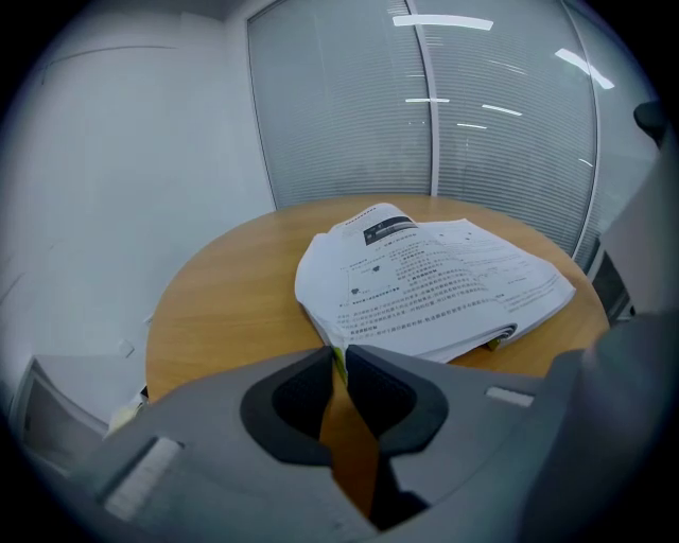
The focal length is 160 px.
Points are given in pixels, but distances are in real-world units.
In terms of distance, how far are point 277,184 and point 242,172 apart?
27.0 cm

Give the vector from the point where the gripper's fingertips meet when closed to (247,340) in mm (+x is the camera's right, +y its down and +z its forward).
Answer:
(-90, 11, 15)

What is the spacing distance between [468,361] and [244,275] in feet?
0.951

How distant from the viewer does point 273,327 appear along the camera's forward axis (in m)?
0.138

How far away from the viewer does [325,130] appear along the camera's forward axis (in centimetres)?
74.5

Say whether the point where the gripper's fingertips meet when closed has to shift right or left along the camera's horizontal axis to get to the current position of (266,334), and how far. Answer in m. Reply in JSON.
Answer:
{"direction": "left", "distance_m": 0.073}

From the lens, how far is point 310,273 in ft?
0.609

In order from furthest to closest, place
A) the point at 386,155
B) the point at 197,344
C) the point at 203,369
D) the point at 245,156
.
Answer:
the point at 245,156 > the point at 386,155 > the point at 197,344 > the point at 203,369

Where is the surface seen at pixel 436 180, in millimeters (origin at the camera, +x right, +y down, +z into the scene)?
(500, -458, 686)

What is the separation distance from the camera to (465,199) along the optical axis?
683 millimetres

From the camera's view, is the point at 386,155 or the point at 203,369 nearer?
the point at 203,369

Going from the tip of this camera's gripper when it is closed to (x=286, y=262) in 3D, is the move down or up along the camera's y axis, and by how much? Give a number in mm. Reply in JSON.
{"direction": "up", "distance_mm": 65}

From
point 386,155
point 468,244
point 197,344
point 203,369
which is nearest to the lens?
point 203,369

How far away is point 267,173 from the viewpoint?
102.6 centimetres

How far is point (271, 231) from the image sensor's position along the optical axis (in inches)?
16.03

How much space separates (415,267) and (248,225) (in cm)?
59.4

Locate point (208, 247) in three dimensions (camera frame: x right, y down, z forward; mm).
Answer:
(-384, -65, 391)

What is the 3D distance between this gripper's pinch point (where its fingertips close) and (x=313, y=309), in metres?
0.051

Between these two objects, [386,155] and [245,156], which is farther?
[245,156]

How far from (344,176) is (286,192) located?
0.455 meters

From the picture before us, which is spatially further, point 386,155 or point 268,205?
point 268,205

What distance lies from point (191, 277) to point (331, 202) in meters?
0.600

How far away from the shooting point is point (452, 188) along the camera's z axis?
68.1 cm

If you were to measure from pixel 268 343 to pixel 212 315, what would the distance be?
9.6cm

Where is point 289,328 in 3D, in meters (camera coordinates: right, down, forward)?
(-0.045, 0.053, 0.136)

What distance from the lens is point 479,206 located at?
49.0cm

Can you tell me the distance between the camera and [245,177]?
959 millimetres
